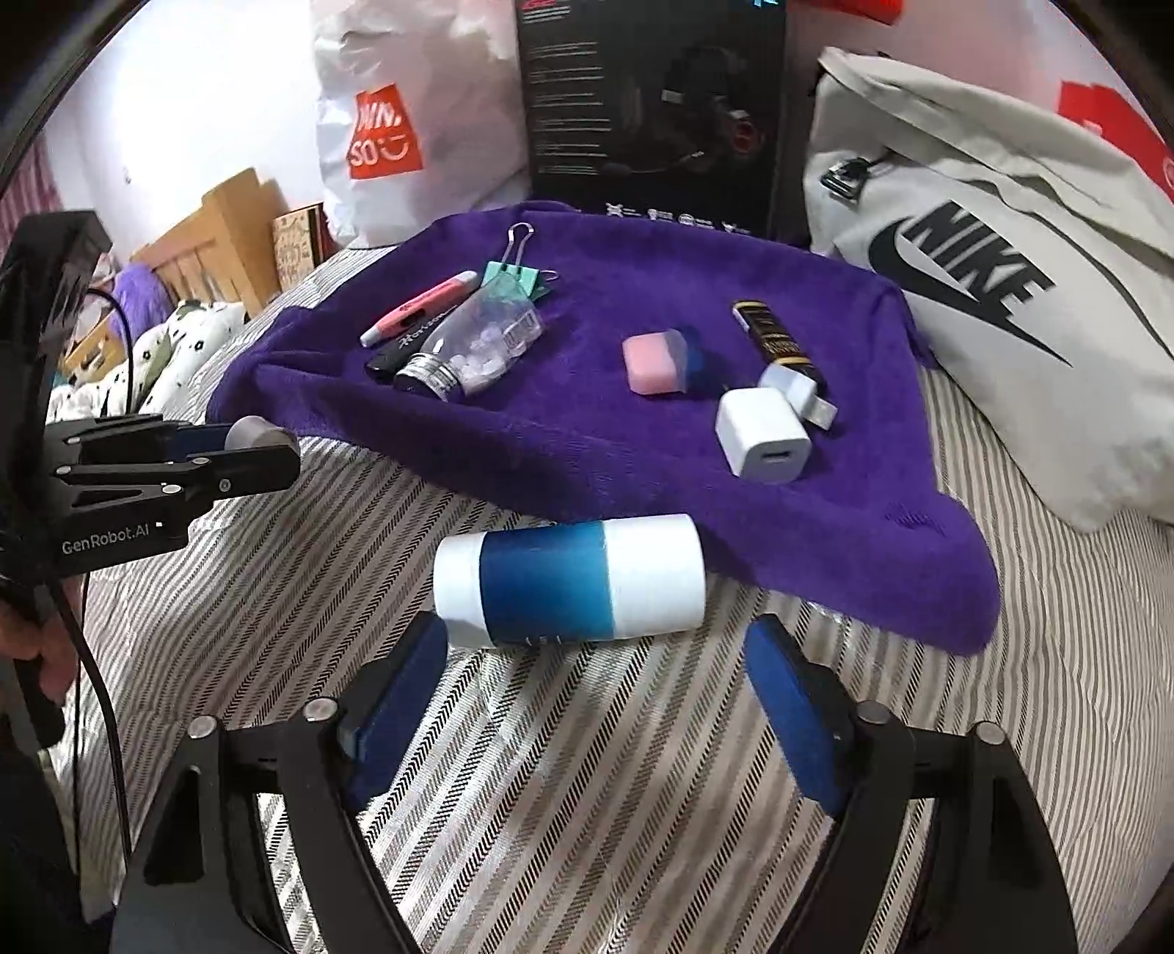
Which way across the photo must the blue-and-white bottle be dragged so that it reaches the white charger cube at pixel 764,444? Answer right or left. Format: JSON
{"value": "right"}
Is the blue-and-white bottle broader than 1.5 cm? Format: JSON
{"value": true}
